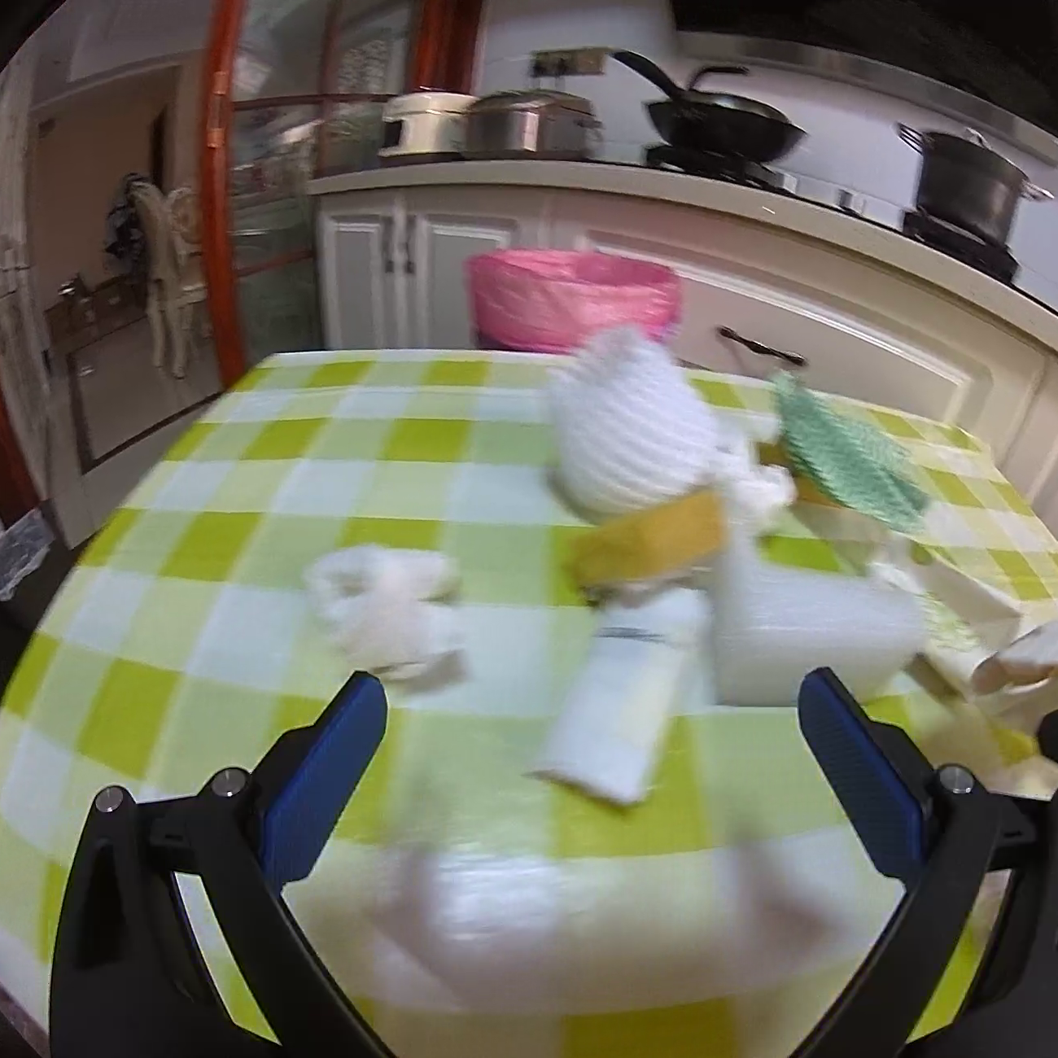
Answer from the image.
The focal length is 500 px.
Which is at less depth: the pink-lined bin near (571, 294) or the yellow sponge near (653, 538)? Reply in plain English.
Of the pink-lined bin near (571, 294) and the yellow sponge near (653, 538), the camera is closer to the yellow sponge.
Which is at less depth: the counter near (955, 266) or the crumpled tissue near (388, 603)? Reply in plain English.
Of the counter near (955, 266) and the crumpled tissue near (388, 603), the camera is closer to the crumpled tissue.
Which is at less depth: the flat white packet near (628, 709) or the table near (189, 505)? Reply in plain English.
Of the flat white packet near (628, 709) and the table near (189, 505), the camera is closer to the flat white packet.
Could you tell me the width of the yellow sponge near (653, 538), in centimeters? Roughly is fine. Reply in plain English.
The span of the yellow sponge near (653, 538) from edge to edge is 3 cm.
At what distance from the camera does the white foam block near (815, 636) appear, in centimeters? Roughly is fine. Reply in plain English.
The z-distance from the camera to the white foam block near (815, 636) is 17 cm.
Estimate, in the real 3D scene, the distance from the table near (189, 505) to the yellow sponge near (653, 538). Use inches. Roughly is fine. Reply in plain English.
From the table near (189, 505) to the yellow sponge near (653, 538) it is 11 in.
